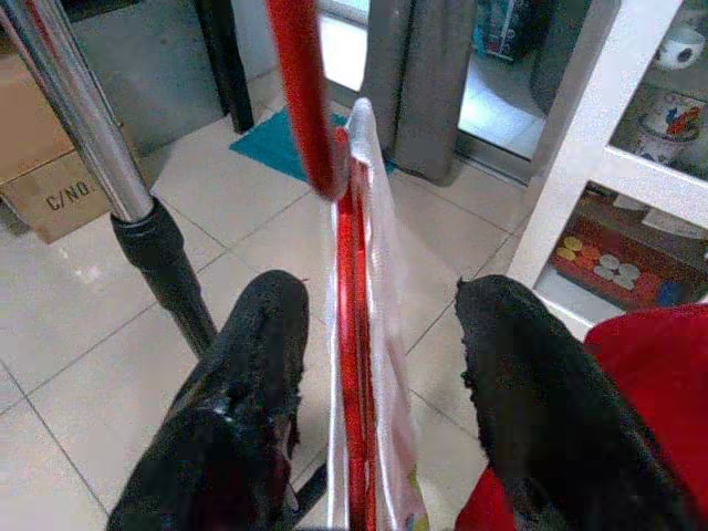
Q: How far away from the viewer does point [653, 85] sit?
A: About 22.4 inches from the camera.
Q: Is point [120, 444] or point [84, 246] the nearer one?
A: Point [120, 444] is the nearer one.
Q: What depth would a depth sensor at the camera report for point [470, 22]?
A: About 34.4 inches.
Q: Tell me the distance between point [470, 22] and point [120, 444].
A: It comes to 41.4 inches.
Q: Please estimate how far point [564, 272] lies from point [200, 298].
A: Around 31.7 inches.
Q: Need to know the nearer one: point [564, 272] or point [200, 298].
A: Point [200, 298] is nearer the lens.
Q: What's the depth of point [65, 458] in this frame?
A: That's 31.7 inches.
